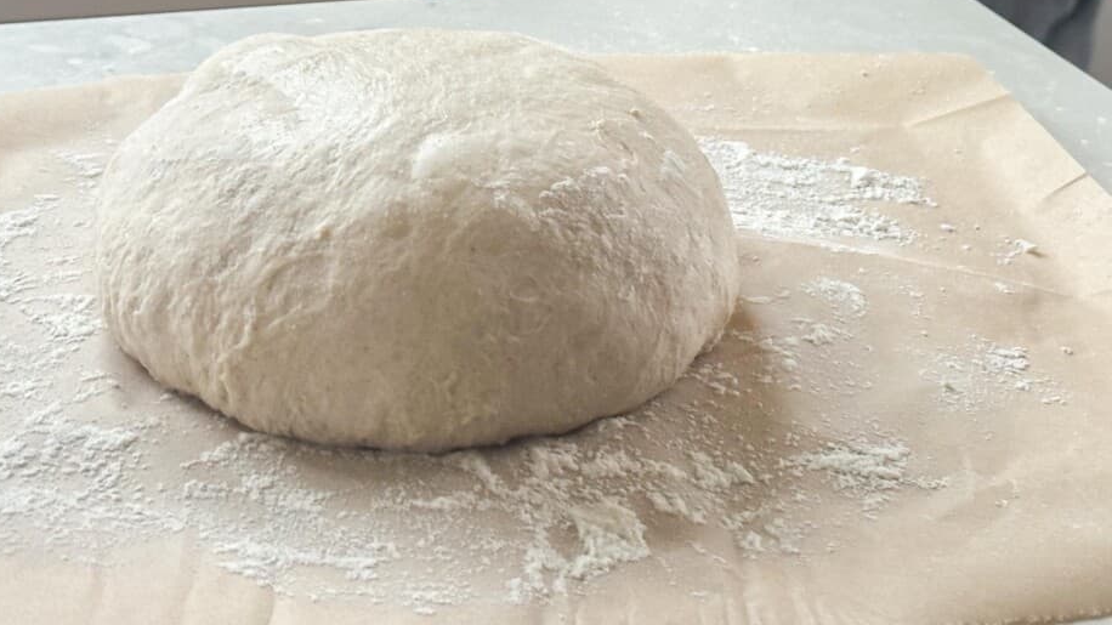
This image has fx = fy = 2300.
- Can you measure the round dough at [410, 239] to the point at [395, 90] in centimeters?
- 7.9cm
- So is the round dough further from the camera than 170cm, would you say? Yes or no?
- no
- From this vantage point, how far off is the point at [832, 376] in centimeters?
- 97.0cm
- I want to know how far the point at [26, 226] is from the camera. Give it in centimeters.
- 101.5cm
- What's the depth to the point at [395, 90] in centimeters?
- 96.6cm
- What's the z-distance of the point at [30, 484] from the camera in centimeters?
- 89.2cm
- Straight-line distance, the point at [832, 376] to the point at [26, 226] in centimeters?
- 35.7cm
